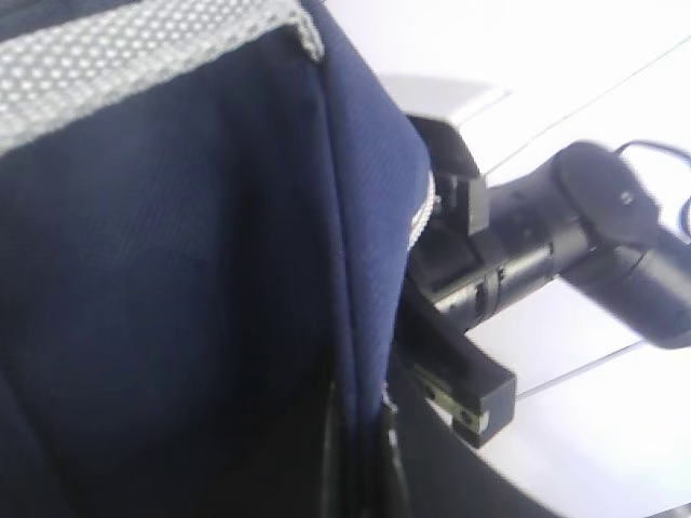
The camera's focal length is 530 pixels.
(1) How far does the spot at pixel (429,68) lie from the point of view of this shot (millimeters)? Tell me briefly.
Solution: The spot at pixel (429,68) sits about 708 mm away.
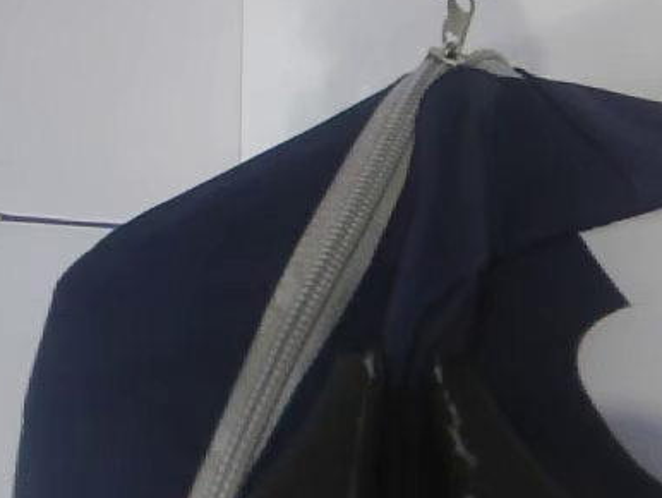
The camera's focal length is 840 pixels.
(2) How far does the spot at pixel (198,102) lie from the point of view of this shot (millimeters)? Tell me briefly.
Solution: The spot at pixel (198,102) sits about 560 mm away.
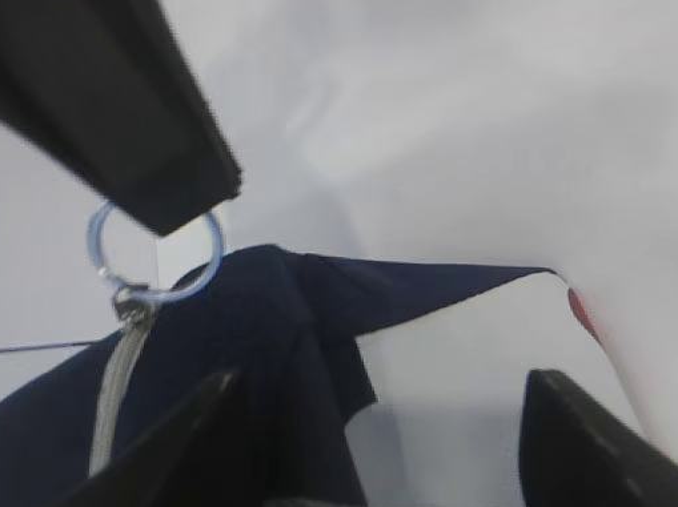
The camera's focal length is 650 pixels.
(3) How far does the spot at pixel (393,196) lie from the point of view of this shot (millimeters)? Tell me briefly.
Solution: The spot at pixel (393,196) sits about 374 mm away.
